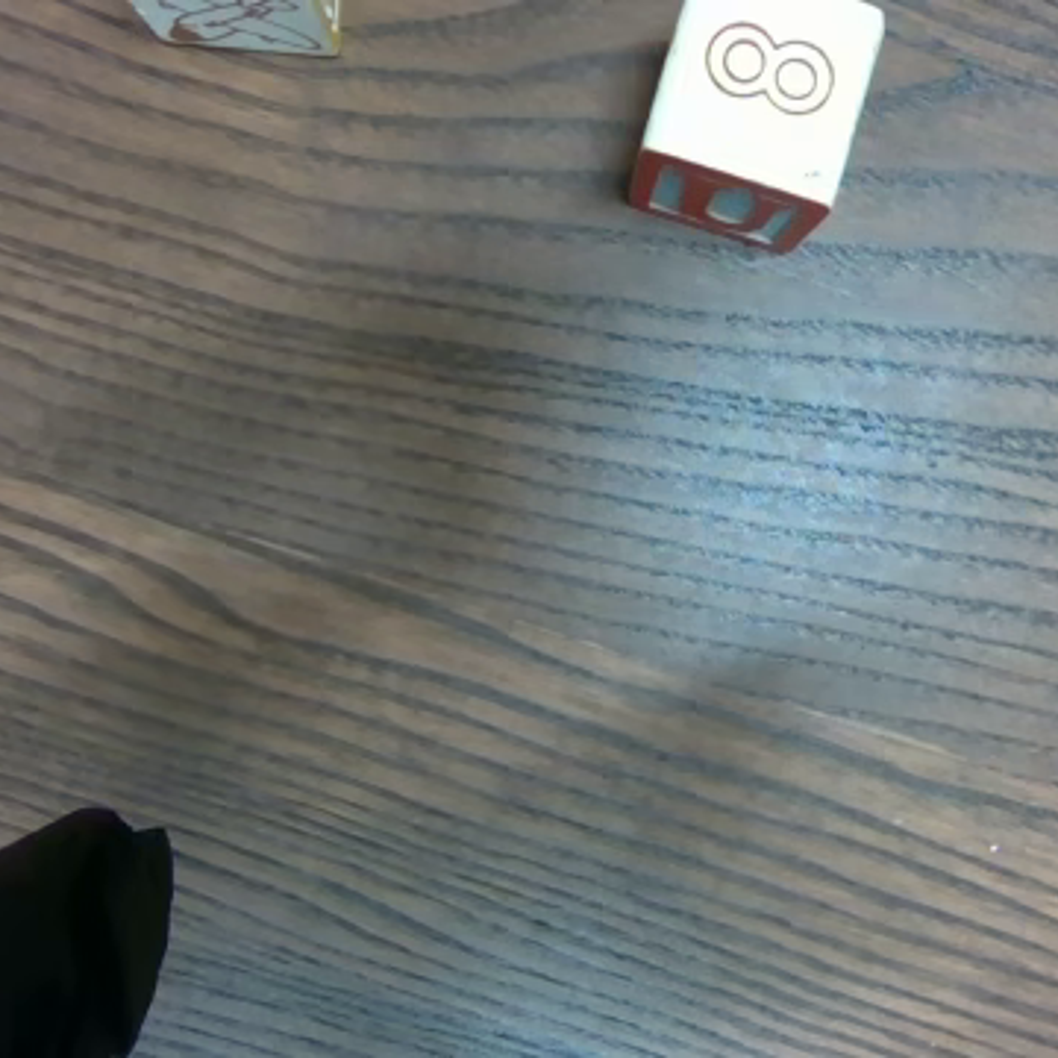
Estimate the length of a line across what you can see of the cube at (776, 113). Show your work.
True size ≈ 2.9 cm
Edge pixels: (663, 80), (851, 136)
Apparent size = sqrt((851 - 663)^2 + (136 - 80)^2) = 196 px
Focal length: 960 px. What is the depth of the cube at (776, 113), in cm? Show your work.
Depth = focal length * true size / apparent size = 960 * 2.9 / 196 = 14.2 cm
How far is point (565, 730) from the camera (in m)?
0.173
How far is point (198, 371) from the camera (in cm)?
16.7
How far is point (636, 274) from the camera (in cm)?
17.1
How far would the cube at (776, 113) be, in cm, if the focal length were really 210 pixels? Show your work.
Depth = focal length * true size / apparent size = 210 * 2.9 / 196 = 3.1 cm
